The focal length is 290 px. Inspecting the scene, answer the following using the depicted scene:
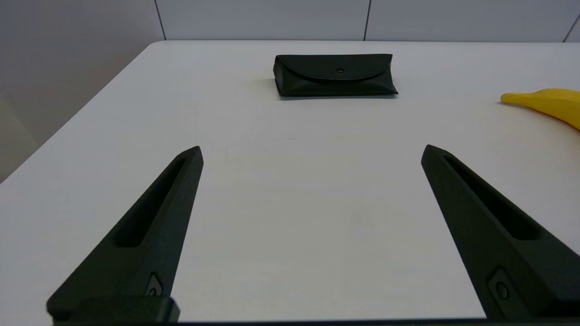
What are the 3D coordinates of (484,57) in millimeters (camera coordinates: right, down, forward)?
(345, -200, 526)

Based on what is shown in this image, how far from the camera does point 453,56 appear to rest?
53.0 centimetres

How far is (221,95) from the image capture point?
1.351ft

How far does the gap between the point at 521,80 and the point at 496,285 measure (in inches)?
19.98

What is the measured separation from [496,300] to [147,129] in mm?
364

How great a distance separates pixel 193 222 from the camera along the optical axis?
244 millimetres

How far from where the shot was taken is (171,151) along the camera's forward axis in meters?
0.317

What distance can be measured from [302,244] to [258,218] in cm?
4.5

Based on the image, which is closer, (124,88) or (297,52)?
(124,88)

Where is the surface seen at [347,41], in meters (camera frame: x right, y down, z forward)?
(0.106, -0.251, 0.584)

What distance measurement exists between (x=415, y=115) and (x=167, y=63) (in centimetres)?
41.1

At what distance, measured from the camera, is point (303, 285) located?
7.95 inches

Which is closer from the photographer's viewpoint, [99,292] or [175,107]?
[99,292]

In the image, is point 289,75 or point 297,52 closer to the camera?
point 289,75

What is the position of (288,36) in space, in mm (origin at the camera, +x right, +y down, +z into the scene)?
(-11, -264, 588)

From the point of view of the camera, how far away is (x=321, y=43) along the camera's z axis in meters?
0.574

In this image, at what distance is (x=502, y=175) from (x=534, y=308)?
26.8cm

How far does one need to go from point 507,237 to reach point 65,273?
26.4 centimetres

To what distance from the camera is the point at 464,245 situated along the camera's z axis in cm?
9.4

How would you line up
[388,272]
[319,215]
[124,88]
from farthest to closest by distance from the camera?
[124,88], [319,215], [388,272]

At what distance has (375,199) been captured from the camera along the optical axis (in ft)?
0.861

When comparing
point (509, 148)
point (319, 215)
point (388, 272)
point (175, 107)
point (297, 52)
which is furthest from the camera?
point (297, 52)

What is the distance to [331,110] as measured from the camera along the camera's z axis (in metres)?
0.381
